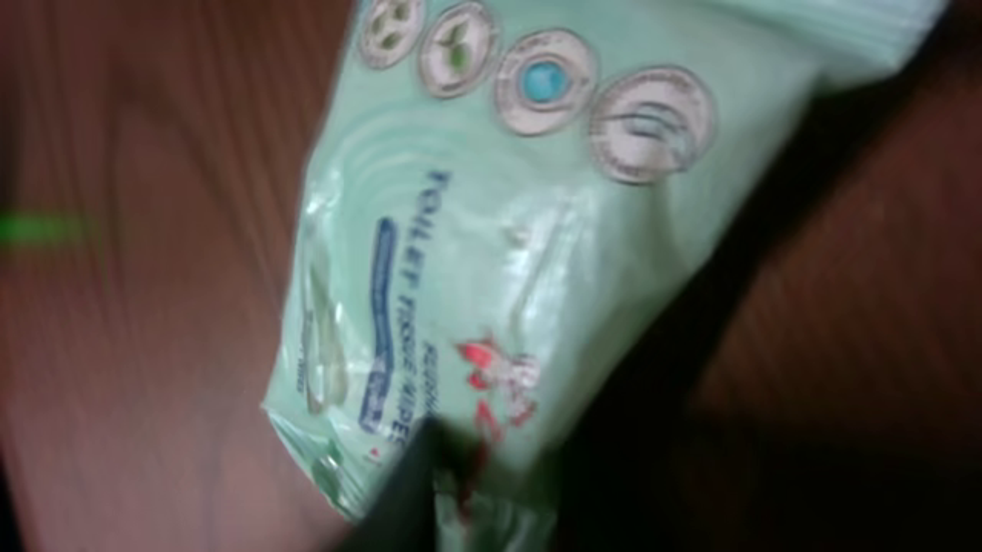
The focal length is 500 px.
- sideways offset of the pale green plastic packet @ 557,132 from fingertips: 0.01 m right.
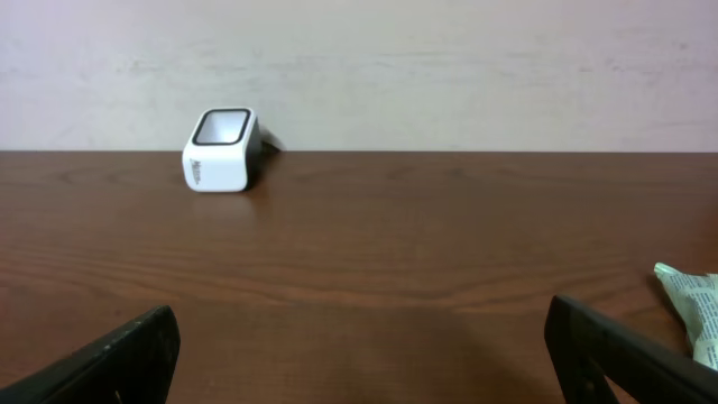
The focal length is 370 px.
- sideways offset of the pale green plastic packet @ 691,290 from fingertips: 0.27 m right.
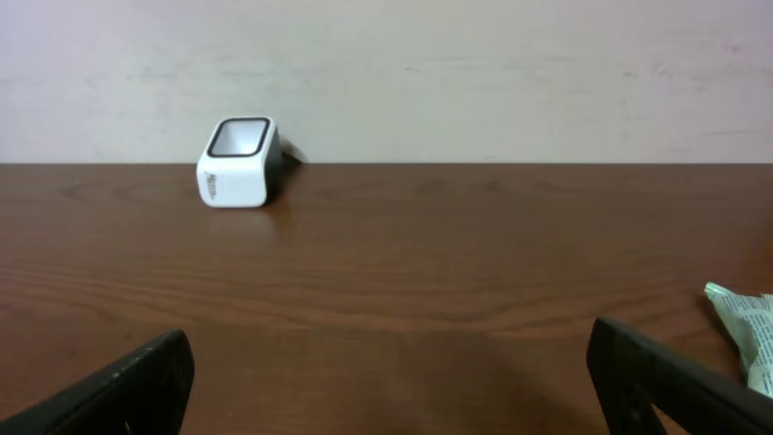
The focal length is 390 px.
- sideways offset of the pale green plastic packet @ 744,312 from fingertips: 0.27 m right.
